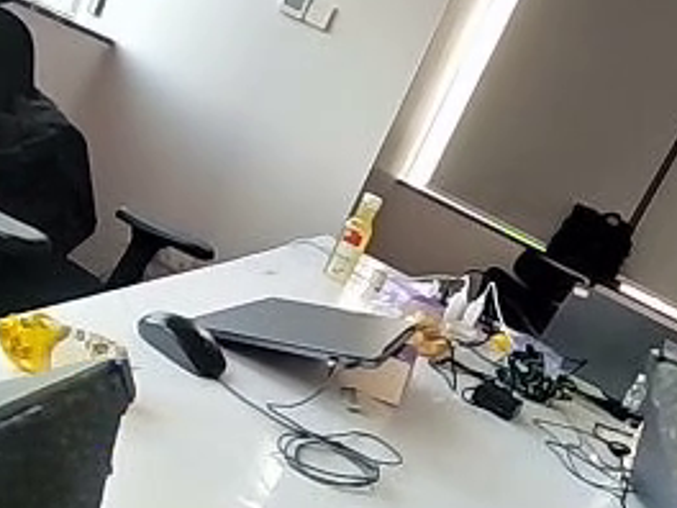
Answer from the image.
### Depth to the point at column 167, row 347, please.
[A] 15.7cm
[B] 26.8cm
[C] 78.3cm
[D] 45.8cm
[C]

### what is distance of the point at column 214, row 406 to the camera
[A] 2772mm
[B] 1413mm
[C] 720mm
[C]

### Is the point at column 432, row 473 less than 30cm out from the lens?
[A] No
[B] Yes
[A]

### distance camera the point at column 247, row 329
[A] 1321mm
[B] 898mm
[B]

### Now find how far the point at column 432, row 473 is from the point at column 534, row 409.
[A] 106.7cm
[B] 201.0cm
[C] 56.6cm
[C]

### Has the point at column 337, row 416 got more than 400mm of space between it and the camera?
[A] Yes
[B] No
[A]

